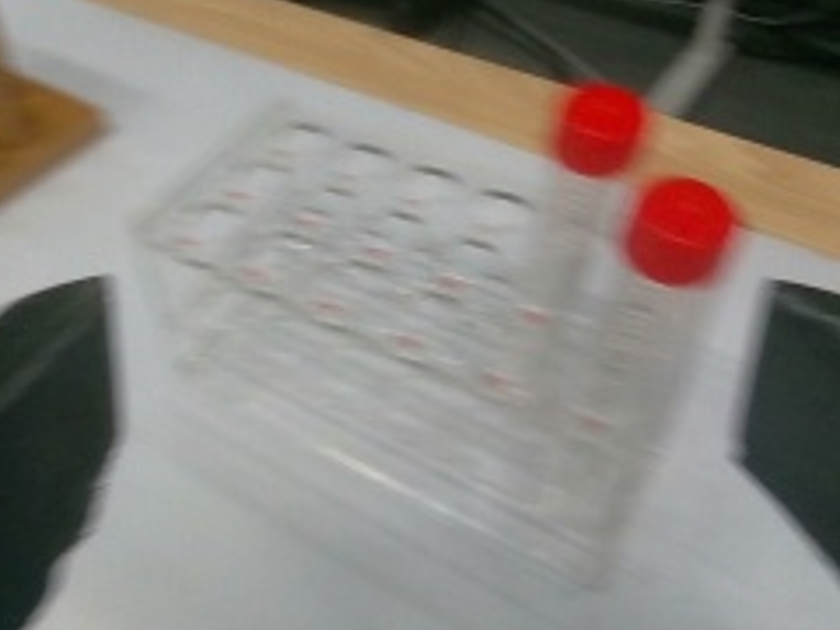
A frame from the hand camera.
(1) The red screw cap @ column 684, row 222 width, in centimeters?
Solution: Looks like 1.7 centimeters.
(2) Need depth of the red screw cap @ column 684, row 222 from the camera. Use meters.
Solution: It's 0.138 meters away.
